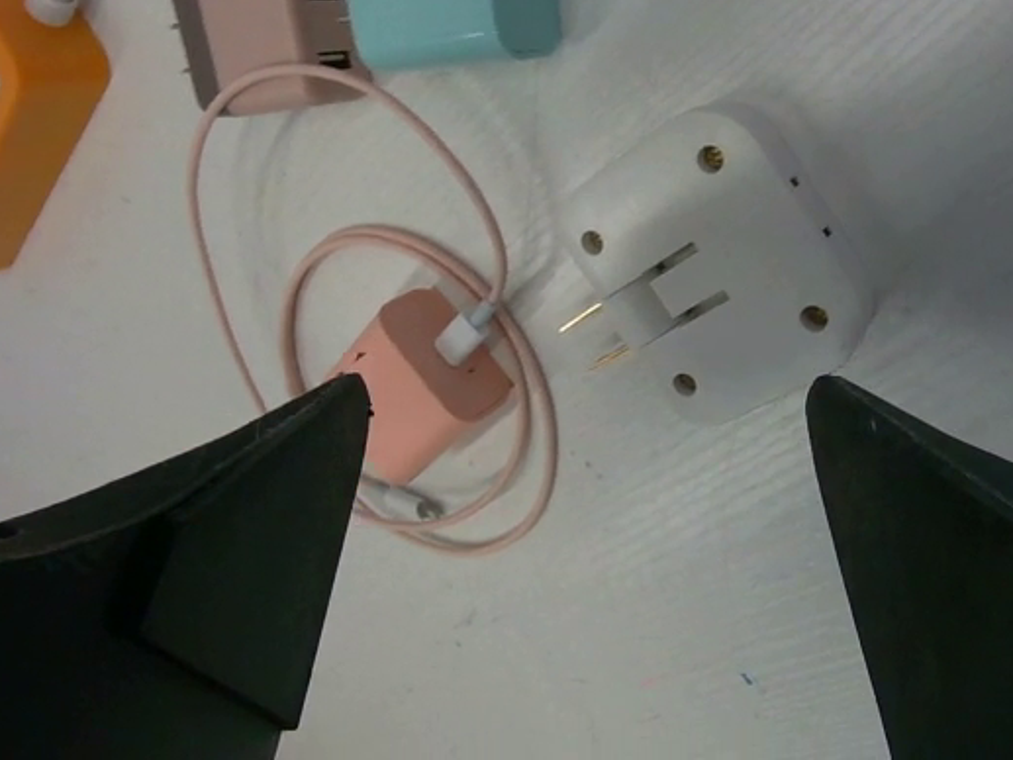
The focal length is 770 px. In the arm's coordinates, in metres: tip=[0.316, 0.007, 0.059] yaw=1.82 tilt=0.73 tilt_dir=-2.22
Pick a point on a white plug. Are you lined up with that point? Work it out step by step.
White plug: at (714, 290)
Spot straight below the gripper: (664, 336)
Offset right in the picture ~ 0.011 m
Offset up in the picture ~ 0.013 m
Picture right, in the arm's axes = (cos(yaw), sin(yaw)) = (cos(1.82), sin(1.82)) = (-0.247, 0.969)
Picture up, in the arm's axes = (-sin(yaw), cos(yaw)) = (-0.969, -0.247)
Move = offset right * picture right + offset up * picture up = 0.011 * (-0.247, 0.969) + 0.013 * (-0.969, -0.247) = (-0.015, 0.007) m
Target = tip + move = (0.316, 0.007) + (-0.015, 0.007) = (0.301, 0.014) m
Distance to move = sqrt((-0.015)**2 + 0.007**2) = 0.017 m
Lined up (within 0.02 m)? 0.017 < 0.02, so yes
